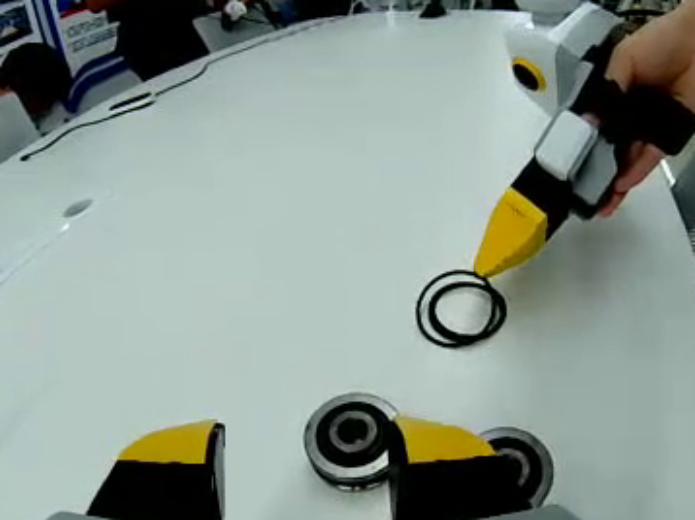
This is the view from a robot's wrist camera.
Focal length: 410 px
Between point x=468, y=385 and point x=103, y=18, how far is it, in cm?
approximately 256.7 centimeters
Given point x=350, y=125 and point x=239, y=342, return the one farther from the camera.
point x=350, y=125
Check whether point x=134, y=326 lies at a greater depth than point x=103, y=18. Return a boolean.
false
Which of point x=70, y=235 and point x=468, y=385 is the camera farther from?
point x=70, y=235
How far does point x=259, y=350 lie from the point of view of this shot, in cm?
approximately 22.6 centimeters
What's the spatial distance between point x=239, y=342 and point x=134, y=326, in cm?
approximately 8.2 centimeters
